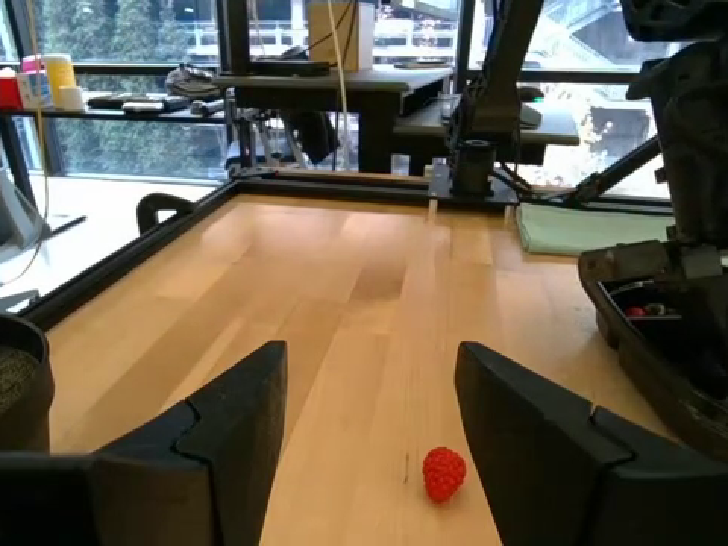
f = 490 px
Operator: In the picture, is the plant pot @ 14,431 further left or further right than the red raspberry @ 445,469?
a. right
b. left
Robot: b
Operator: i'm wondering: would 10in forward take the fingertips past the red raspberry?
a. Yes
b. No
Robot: a
